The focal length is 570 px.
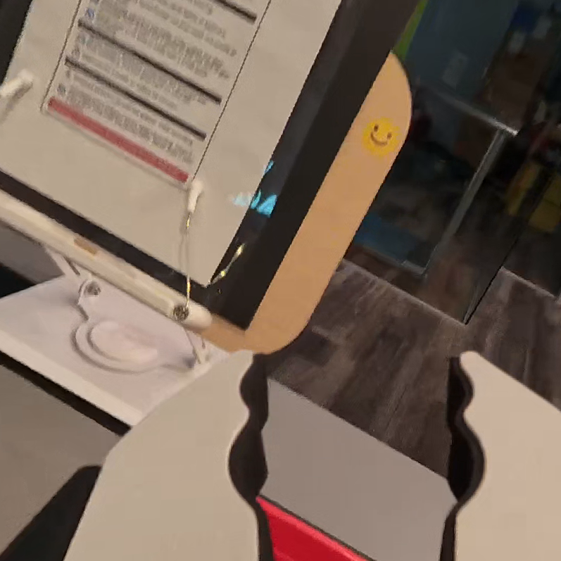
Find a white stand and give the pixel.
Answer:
(98, 348)

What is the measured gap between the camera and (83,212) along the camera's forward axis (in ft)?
1.51

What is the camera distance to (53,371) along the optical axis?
0.52 metres

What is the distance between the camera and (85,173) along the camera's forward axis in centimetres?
46.2

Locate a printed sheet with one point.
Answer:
(200, 19)

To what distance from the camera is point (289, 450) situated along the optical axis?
528mm

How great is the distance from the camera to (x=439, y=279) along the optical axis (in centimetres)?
329.3
